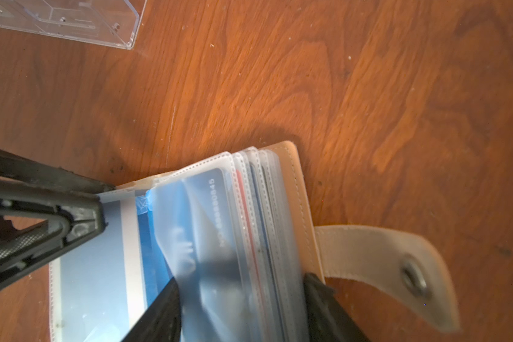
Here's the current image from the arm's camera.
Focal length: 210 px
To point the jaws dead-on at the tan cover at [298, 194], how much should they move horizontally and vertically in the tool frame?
Adjust 2.4 centimetres to the right and 3.7 centimetres up.
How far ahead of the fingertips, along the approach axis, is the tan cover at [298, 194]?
1.8 centimetres from the fingertips.
